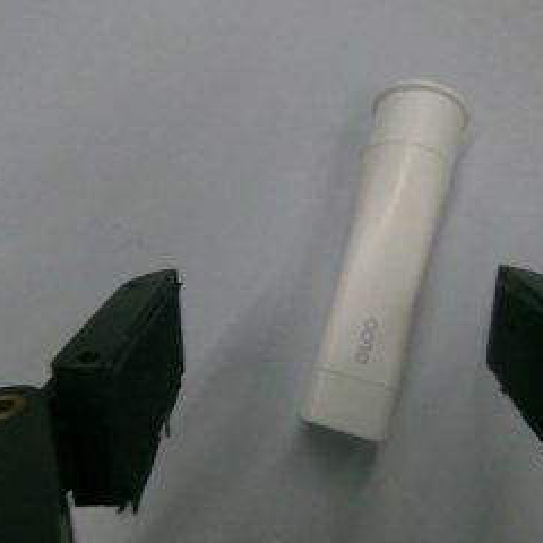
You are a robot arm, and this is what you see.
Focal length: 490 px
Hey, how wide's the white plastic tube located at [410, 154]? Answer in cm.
1.9 cm
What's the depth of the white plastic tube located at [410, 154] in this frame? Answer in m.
0.121 m
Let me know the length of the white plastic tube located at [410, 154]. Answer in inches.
3.5 in
